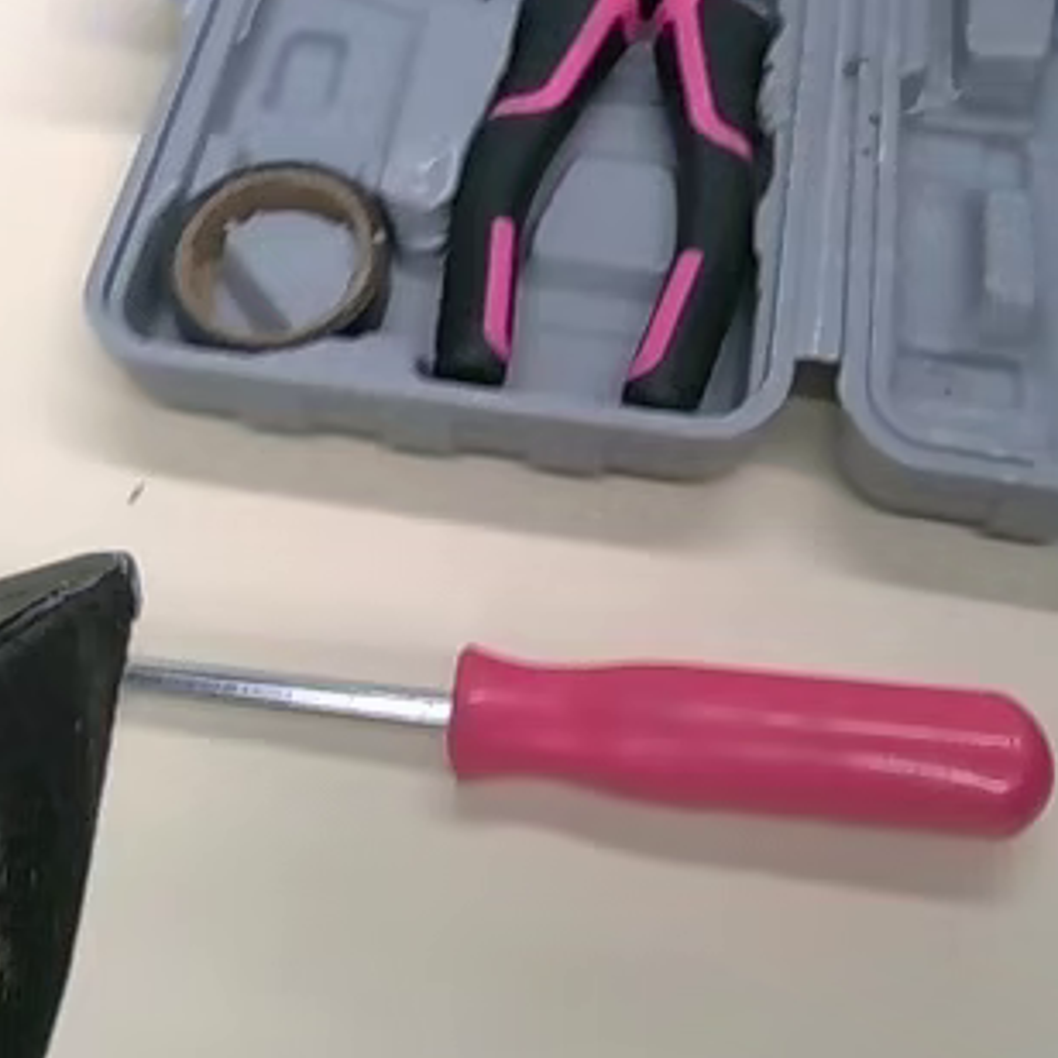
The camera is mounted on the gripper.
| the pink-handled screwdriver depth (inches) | 8 |
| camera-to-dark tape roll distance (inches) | 10 |
